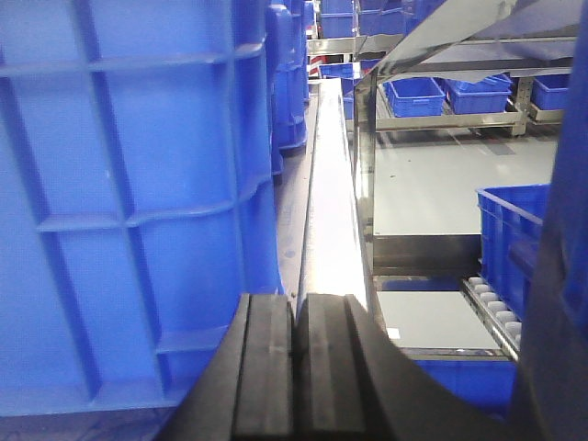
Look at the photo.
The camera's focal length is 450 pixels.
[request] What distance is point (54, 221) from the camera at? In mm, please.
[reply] Point (54, 221) has a depth from the camera of 152 mm.
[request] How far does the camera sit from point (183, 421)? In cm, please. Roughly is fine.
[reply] In camera coordinates, point (183, 421) has a depth of 7 cm.
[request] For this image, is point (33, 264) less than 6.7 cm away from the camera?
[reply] no
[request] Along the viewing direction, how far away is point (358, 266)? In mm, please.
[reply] The camera is separated from point (358, 266) by 294 mm.
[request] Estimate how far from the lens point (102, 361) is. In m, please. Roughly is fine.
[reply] From the lens, point (102, 361) is about 0.18 m away.
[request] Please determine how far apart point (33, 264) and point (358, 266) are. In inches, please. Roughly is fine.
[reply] From point (33, 264) to point (358, 266) it is 7 in.
